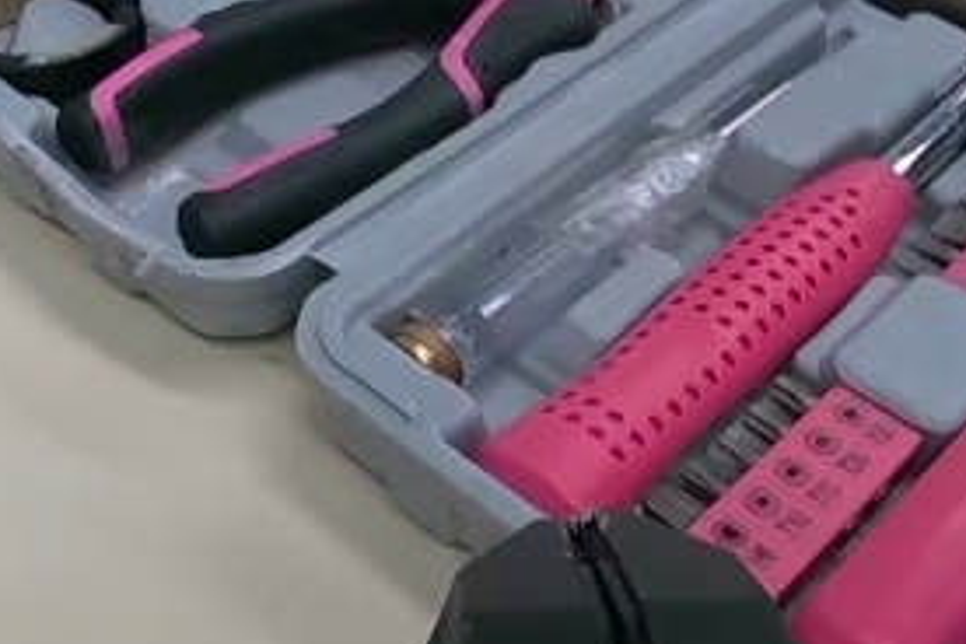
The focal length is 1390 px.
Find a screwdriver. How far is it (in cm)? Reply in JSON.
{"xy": [589, 453], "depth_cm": 19.8}
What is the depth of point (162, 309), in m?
0.237
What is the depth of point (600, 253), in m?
0.233
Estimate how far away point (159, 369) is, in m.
0.229
